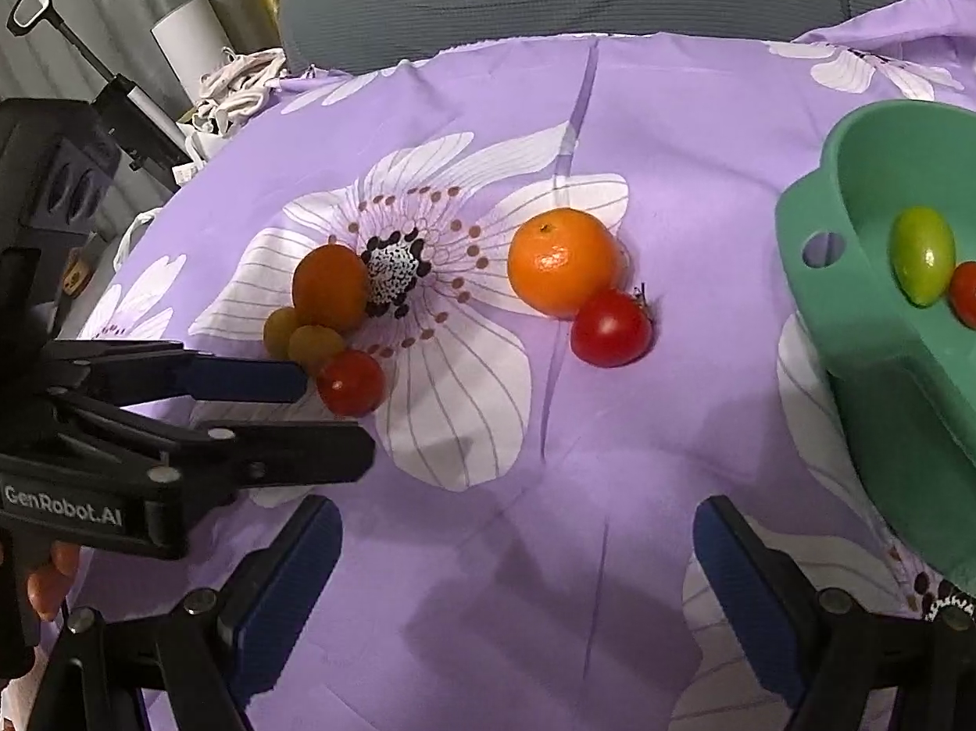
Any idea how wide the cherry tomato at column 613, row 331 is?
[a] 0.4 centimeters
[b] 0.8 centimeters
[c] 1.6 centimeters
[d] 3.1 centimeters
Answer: [d] 3.1 centimeters
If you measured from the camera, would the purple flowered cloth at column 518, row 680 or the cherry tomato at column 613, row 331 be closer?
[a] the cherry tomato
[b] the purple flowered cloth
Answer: [b] the purple flowered cloth
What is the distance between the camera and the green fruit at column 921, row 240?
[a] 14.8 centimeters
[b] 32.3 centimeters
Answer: [a] 14.8 centimeters
